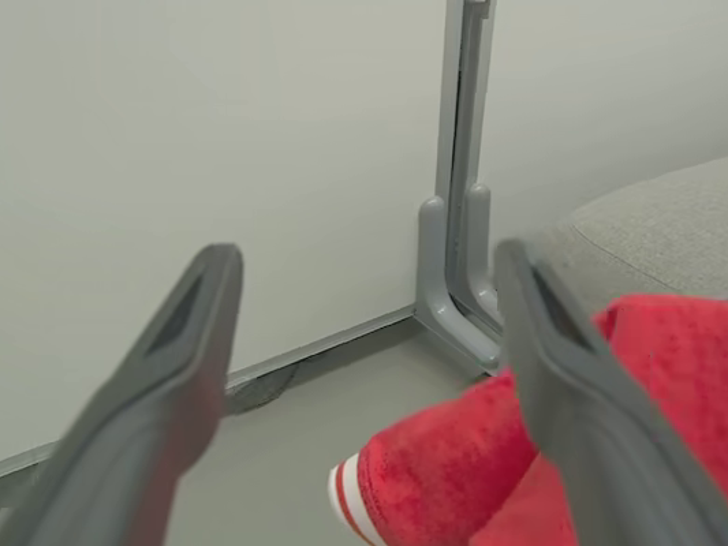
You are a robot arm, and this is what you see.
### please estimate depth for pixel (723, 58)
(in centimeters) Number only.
107.9

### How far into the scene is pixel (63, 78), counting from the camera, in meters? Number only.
0.586

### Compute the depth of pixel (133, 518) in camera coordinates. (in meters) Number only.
0.070

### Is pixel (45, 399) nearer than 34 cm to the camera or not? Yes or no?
No

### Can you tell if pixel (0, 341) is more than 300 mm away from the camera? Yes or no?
Yes

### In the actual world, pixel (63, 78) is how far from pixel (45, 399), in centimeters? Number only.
34.6

